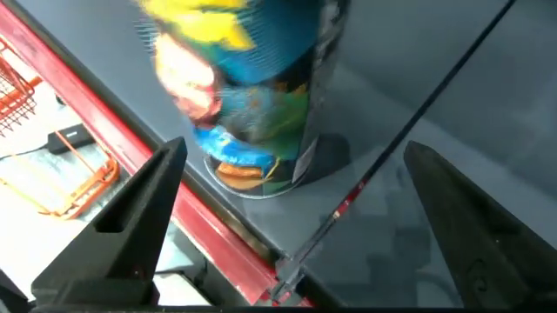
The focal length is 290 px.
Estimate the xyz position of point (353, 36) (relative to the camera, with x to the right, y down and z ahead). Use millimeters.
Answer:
(59, -92, 218)

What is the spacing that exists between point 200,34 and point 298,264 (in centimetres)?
13.2

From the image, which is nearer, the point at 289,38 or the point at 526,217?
the point at 289,38

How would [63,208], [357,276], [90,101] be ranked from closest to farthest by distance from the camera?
[357,276] < [90,101] < [63,208]

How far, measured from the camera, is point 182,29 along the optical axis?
70mm

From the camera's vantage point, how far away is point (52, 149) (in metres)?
1.121

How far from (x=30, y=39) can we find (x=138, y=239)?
25.0 cm

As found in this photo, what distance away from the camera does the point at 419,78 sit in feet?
0.684

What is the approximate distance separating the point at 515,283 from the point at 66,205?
1255 mm

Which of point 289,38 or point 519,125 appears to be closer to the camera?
point 289,38

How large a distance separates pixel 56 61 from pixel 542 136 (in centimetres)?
35.9

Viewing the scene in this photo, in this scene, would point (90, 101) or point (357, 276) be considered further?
point (90, 101)

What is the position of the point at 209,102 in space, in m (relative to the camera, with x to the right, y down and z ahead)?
(-0.021, -0.017, 0.089)

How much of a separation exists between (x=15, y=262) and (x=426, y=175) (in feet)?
4.439

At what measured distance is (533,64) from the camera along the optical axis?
0.217 m

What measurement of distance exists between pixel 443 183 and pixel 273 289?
4.42 inches

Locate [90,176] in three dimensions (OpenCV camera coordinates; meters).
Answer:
(-0.712, 0.079, 1.087)

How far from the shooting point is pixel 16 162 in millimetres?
1121

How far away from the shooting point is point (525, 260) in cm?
6.8

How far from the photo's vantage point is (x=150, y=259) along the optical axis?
8.6 centimetres

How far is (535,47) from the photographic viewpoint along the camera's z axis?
0.726 feet

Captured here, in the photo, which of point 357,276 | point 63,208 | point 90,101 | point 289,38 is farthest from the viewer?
point 63,208

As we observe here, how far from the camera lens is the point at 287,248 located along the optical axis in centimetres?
16.4
